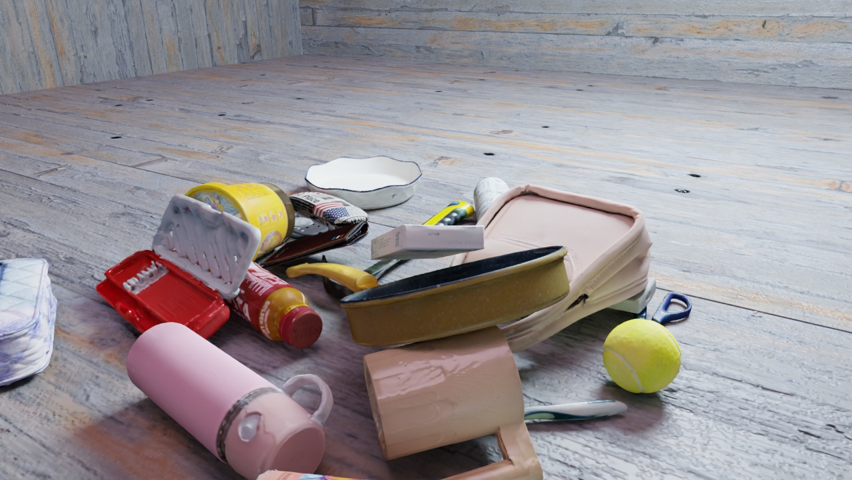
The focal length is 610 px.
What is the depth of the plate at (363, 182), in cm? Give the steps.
Endpoints: (304, 179), (421, 174)
Real span ≈ 20.4 cm
Span in the image = √((421 - 304)² + (179 - 174)²) = 117 px
Distance from the camera = focal length × real span / span in the image = 610 × 20.4 / 117 = 106.4 cm
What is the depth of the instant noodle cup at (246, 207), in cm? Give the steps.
Endpoints: (208, 182), (280, 245)
Real span ≈ 12.4 cm
Span in the image = √((280 - 208)² + (245 - 182)²) = 96 px
Distance from the camera = focal length × real span / span in the image = 610 × 12.4 / 96 = 78.8 cm
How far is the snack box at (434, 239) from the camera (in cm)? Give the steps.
Endpoints: (370, 242), (484, 240)
Real span ≈ 12.4 cm
Span in the image = √((484 - 370)² + (242 - 240)²) = 114 px
Distance from the camera = focal length × real span / span in the image = 610 × 12.4 / 114 = 66.4 cm
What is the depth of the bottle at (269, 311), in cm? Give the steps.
Endpoints: (240, 284), (319, 336)
Real span ≈ 10.1 cm
Span in the image = √((319 - 240)² + (336 - 284)²) = 95 px
Distance from the camera = focal length × real span / span in the image = 610 × 10.1 / 95 = 64.9 cm
